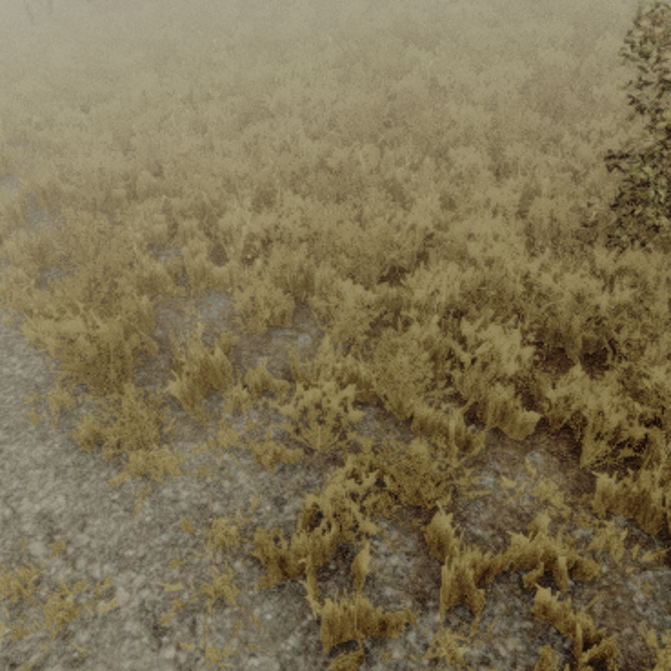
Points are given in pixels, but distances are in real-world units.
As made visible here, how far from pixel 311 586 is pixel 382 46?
8808 mm

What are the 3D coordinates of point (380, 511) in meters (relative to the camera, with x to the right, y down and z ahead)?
(0.26, 1.07, 3.52)

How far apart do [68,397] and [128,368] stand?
57 centimetres

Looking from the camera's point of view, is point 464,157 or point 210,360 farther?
point 464,157

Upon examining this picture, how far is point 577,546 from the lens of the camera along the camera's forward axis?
3376 millimetres

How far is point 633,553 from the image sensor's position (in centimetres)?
331

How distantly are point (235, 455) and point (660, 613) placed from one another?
8.37 feet

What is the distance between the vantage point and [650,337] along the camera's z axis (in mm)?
4546

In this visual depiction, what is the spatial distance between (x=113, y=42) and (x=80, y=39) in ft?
2.37

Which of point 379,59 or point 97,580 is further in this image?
point 379,59

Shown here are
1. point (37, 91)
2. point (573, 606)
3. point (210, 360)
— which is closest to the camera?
point (573, 606)

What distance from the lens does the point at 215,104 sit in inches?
336

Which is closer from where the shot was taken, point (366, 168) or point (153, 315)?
point (153, 315)

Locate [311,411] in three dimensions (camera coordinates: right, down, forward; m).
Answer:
(-0.16, 0.50, 3.71)

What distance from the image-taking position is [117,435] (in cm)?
371

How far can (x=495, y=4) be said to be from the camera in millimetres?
12131

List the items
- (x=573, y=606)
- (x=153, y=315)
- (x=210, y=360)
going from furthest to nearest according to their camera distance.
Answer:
(x=153, y=315), (x=210, y=360), (x=573, y=606)

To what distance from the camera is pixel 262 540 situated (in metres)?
3.01

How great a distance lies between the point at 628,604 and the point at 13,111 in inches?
385

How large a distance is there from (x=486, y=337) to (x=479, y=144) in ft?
12.3

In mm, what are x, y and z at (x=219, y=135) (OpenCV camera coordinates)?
(-1606, -2693, 7873)

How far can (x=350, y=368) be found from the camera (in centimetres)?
412

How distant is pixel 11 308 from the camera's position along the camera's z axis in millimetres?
5206
